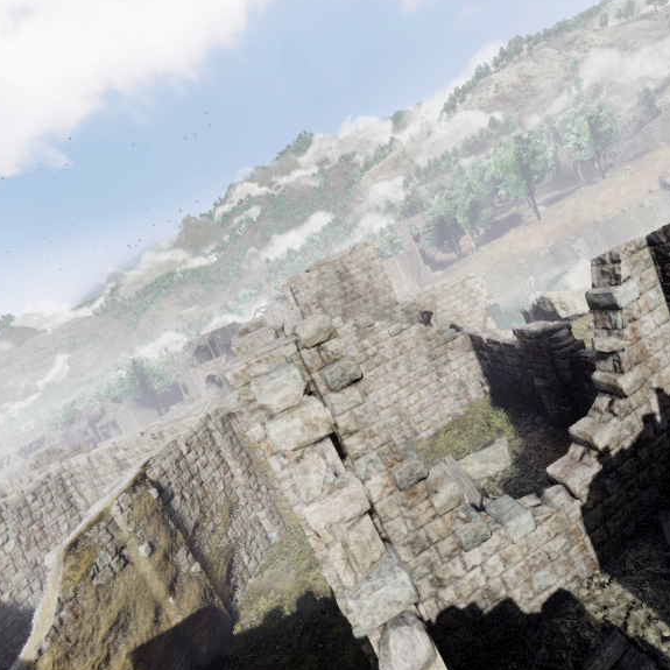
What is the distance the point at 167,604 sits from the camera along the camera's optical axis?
438 inches

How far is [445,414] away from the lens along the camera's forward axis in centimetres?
1783

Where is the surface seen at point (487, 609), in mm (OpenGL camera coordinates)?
(3238, -5818, -7935)

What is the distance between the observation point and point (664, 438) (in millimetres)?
8964

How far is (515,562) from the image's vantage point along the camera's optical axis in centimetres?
805

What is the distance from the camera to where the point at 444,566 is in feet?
25.2

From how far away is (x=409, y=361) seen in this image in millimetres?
17308

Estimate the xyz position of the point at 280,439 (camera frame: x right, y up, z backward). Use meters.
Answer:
(-0.68, -1.32, -4.72)

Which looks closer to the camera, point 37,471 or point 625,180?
point 37,471

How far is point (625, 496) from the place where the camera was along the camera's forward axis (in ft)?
28.6

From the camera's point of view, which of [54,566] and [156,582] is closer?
[54,566]

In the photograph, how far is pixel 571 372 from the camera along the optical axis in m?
12.5

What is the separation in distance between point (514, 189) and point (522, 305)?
71.9 feet

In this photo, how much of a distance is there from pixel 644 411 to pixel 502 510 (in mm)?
4218

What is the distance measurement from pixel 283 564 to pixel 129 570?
5.84m

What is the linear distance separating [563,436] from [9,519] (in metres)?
22.7

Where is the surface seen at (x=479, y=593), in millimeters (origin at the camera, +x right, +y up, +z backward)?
(3044, -5435, -7878)

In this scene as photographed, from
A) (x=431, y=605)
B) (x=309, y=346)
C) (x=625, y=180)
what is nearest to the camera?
(x=309, y=346)

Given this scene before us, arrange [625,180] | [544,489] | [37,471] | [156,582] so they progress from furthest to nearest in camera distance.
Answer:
[625,180], [37,471], [156,582], [544,489]

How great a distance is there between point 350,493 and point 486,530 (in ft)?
15.9

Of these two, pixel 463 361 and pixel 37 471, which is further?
pixel 37 471

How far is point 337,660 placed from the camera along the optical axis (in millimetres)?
9820

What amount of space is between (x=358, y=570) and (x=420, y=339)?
45.1 feet
